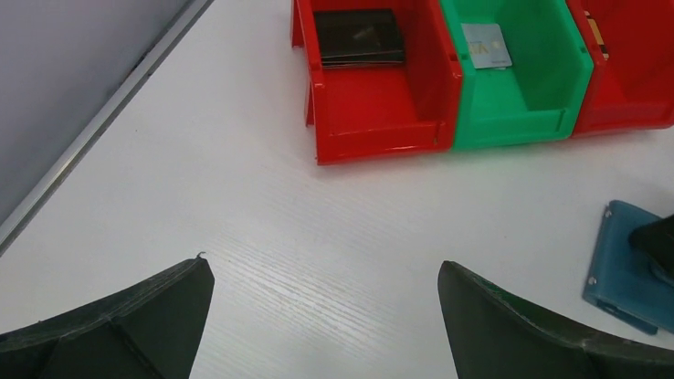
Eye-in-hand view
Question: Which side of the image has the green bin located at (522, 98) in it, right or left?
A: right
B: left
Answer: A

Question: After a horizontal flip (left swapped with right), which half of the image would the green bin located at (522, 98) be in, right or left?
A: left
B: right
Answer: A

